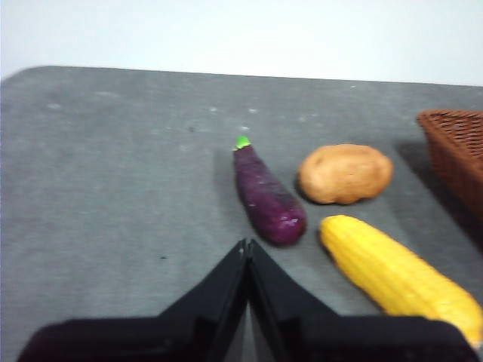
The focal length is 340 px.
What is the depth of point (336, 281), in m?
0.273
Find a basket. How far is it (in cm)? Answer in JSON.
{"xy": [450, 124], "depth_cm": 43.3}
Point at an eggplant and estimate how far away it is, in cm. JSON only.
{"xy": [275, 214], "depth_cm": 28.0}
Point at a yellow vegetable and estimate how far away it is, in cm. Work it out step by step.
Location: (396, 278)
Edge pixels: (382, 307), (418, 257)
Size in pixels = sqrt((418 - 382)**2 + (307 - 257)**2) = 62 px
Actual size ~ 4.3 cm
Depth = focal length * actual size / size in pixels = 340 * 4.3 / 62 = 23.6 cm
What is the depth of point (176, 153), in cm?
42.6
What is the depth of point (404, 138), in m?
0.511
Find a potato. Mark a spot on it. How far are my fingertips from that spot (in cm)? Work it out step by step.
Where the fingertips would meet: pixel (247, 250), depth ~ 13.3 cm
Potato: pixel (341, 173), depth ~ 33.1 cm
Ahead = object depth - fingertip depth = 33.1 - 13.3 = 19.8 cm
Right of the fingertips ~ 9.1 cm
Down from the fingertips ~ -3.5 cm
Distance = sqrt(ahead**2 + right**2 + down**2) = sqrt(19.8**2 + 9.1**2 + (-3.5)**2) = 22.1 cm
